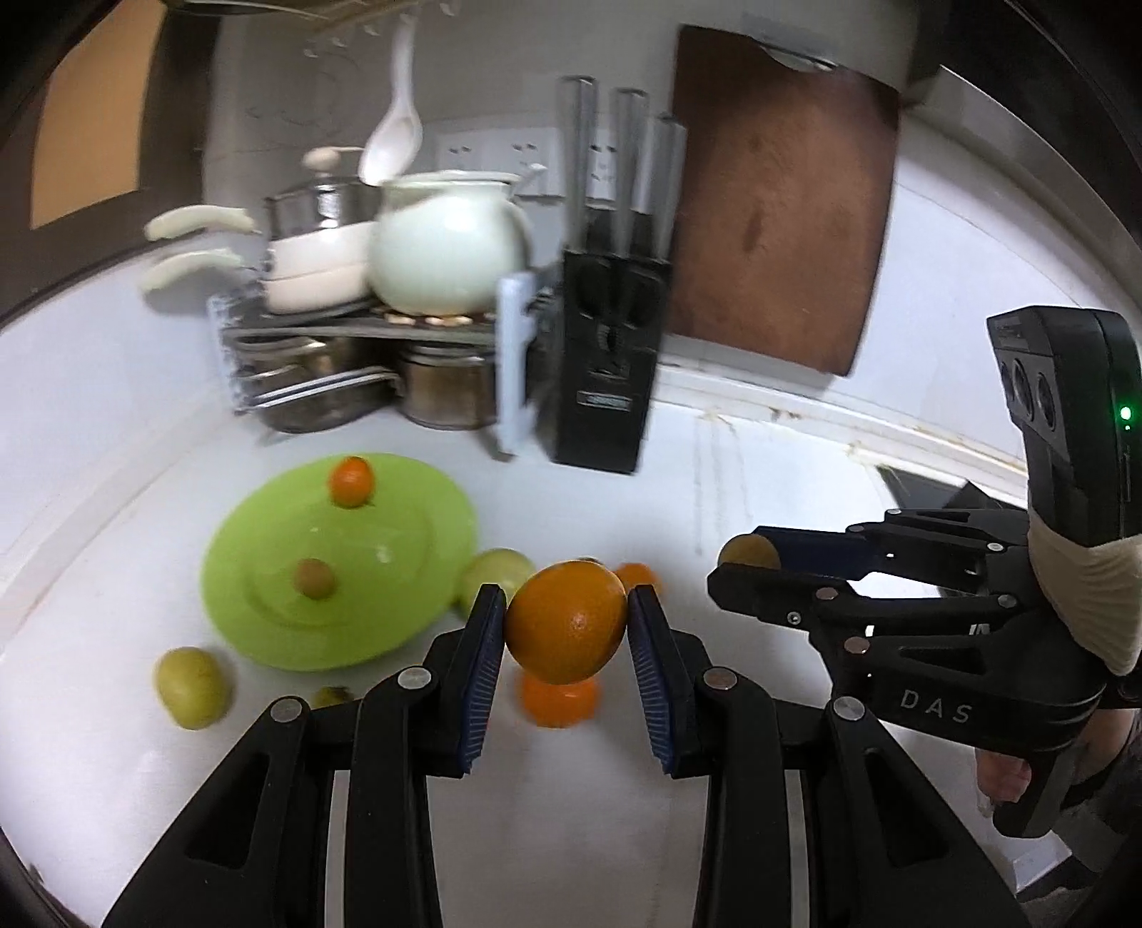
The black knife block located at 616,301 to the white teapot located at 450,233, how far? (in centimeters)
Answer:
14.2
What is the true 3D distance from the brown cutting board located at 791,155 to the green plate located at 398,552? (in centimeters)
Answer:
53.4
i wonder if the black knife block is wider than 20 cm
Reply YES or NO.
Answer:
NO
